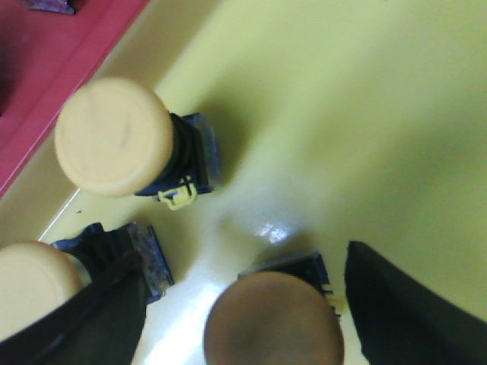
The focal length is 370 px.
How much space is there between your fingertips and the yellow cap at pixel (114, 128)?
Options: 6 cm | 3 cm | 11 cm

6 cm

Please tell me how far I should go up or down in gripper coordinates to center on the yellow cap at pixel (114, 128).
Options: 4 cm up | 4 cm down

4 cm up

